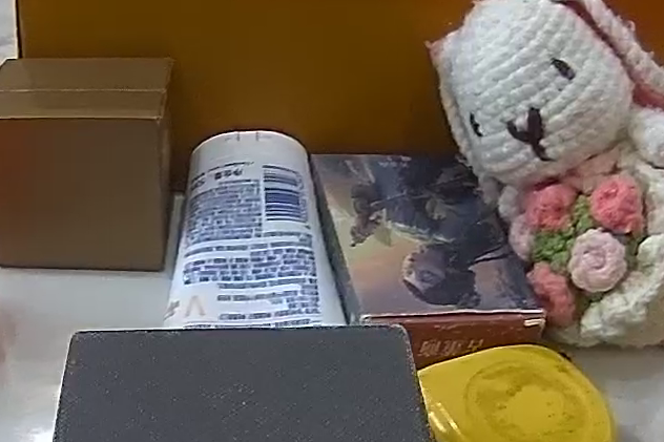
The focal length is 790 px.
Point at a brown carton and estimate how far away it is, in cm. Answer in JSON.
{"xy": [74, 180], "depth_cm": 22.9}
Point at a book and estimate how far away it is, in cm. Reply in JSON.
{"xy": [415, 243], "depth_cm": 23.5}
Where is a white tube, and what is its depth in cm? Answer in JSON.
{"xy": [252, 232], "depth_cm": 23.6}
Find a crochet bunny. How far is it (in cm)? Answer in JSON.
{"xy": [583, 159], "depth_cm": 20.7}
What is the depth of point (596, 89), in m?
0.20
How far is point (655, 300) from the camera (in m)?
0.20
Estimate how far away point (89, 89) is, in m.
0.23
